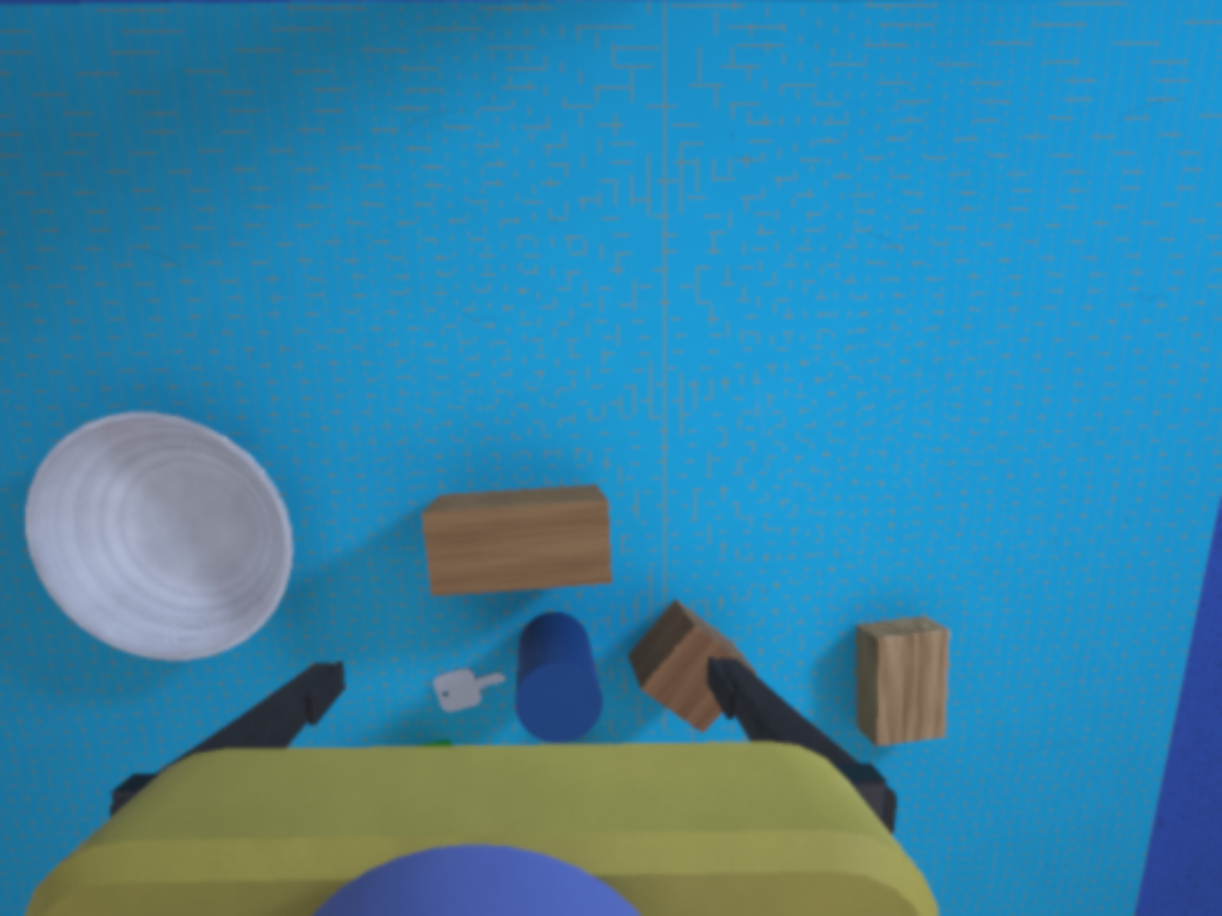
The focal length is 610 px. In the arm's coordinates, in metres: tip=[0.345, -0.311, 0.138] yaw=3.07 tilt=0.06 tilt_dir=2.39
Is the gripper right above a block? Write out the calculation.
Block: at (517, 540)
Going straight down, the gripper lands at: (529, 543)
Error right in the image: about -0.006 m
Error up in the image: about 0.002 m
Image right, in the arm's axes = (cos(yaw), sin(yaw)) = (cos(3.07), sin(3.07)) = (-0.997, 0.072)
Image up, in the arm's axes = (-sin(yaw), cos(yaw)) = (-0.072, -0.997)
Move = error right * image right + error up * image up = -0.006 * (-0.997, 0.072) + 0.002 * (-0.072, -0.997) = (0.006, -0.002) m
Goal = tip + move = (0.345, -0.311) + (0.006, -0.002) = (0.351, -0.313) m
Length of the move = sqrt(0.006^2 + (-0.002)^2) = 0.006 m
Lined up (within 0.02 m)? 0.006 < 0.02, so yes
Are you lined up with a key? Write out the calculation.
Key: at (463, 688)
Going straight down, the gripper lands at: (529, 543)
Error right in the image: about -0.045 m
Error up in the image: about -0.109 m
Image right, in the arm's axes = (cos(yaw), sin(yaw)) = (cos(3.07), sin(3.07)) = (-0.997, 0.072)
Image up, in the arm's axes = (-sin(yaw), cos(yaw)) = (-0.072, -0.997)
Move = error right * image right + error up * image up = -0.045 * (-0.997, 0.072) + (-0.109) * (-0.072, -0.997) = (0.053, 0.105) m
Goal = tip + move = (0.345, -0.311) + (0.053, 0.105) = (0.398, -0.206) m
Length of the move = sqrt(0.053^2 + 0.105^2) = 0.118 m
Lined up (within 0.02 m)? 0.118 >= 0.02, so no
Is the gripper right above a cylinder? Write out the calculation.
Cylinder: at (557, 678)
Going straight down, the gripper lands at: (529, 543)
Error right in the image: about 0.013 m
Error up in the image: about -0.068 m
Image right, in the arm's axes = (cos(yaw), sin(yaw)) = (cos(3.07), sin(3.07)) = (-0.997, 0.072)
Image up, in the arm's axes = (-sin(yaw), cos(yaw)) = (-0.072, -0.997)
Move = error right * image right + error up * image up = 0.013 * (-0.997, 0.072) + (-0.068) * (-0.072, -0.997) = (-0.008, 0.069) m
Goal = tip + move = (0.345, -0.311) + (-0.008, 0.069) = (0.337, -0.242) m
Length of the move = sqrt((-0.008)^2 + 0.069^2) = 0.069 m
Lined up (within 0.02 m)? 0.069 >= 0.02, so no
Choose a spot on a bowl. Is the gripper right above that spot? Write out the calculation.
Bowl: at (160, 536)
Going straight down, the gripper lands at: (529, 543)
Error right in the image: about -0.216 m
Error up in the image: about -0.003 m
Image right, in the arm's axes = (cos(yaw), sin(yaw)) = (cos(3.07), sin(3.07)) = (-0.997, 0.072)
Image up, in the arm's axes = (-sin(yaw), cos(yaw)) = (-0.072, -0.997)
Move = error right * image right + error up * image up = -0.216 * (-0.997, 0.072) + (-0.003) * (-0.072, -0.997) = (0.216, -0.013) m
Goal = tip + move = (0.345, -0.311) + (0.216, -0.013) = (0.561, -0.324) m
Length of the move = sqrt(0.216^2 + (-0.013)^2) = 0.216 m
Lined up (within 0.02 m)? 0.216 >= 0.02, so no
